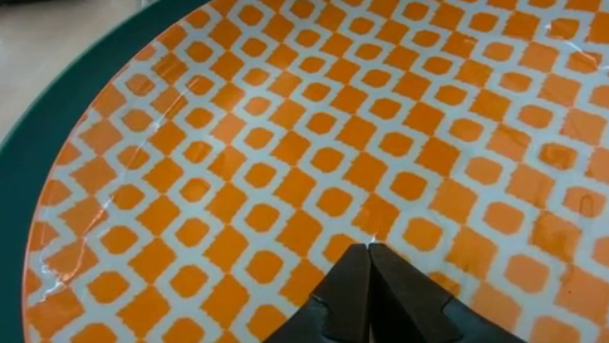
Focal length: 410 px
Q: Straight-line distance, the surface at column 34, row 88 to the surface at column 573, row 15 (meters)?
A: 0.255 m
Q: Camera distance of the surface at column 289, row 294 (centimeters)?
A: 12.1 cm
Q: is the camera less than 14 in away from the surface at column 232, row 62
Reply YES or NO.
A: YES
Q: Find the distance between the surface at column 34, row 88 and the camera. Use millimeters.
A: 226 mm
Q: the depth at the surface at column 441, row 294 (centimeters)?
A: 7.3 cm
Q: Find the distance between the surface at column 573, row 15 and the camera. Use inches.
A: 5.7 in
